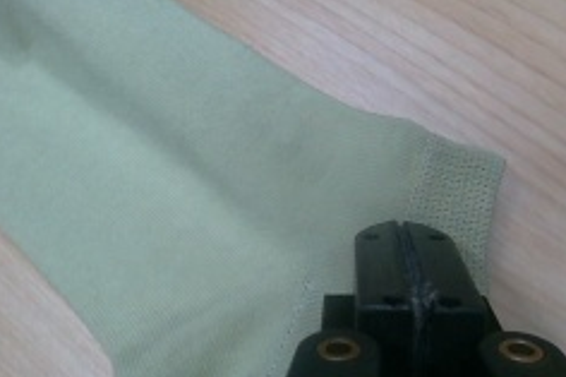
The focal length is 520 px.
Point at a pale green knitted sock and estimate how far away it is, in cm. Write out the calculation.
Location: (183, 181)
Edge pixels: (93, 332), (240, 44)
Apparent size = sqrt((240 - 93)^2 + (332 - 44)^2) = 323 px
Physical size ≈ 8.0 cm
Distance from the camera = focal length * physical size / apparent size = 520 * 8.0 / 323 = 12.9 cm
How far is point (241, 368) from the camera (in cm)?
9.4
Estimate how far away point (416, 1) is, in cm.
13.7
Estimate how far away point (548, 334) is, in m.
0.11
